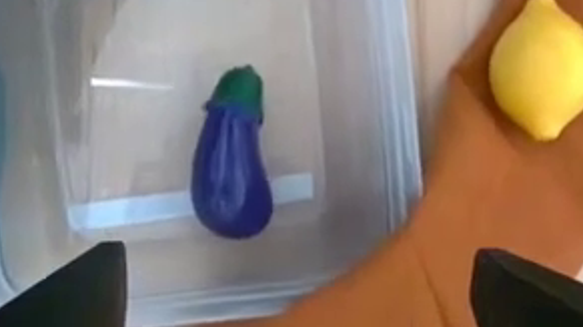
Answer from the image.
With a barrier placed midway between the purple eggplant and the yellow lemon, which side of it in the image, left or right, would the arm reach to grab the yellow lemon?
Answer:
right
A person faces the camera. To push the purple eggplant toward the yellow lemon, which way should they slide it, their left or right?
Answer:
left
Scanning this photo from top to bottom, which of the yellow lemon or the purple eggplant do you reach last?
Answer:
the purple eggplant
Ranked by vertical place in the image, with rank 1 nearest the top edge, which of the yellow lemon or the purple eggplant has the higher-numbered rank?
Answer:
the purple eggplant
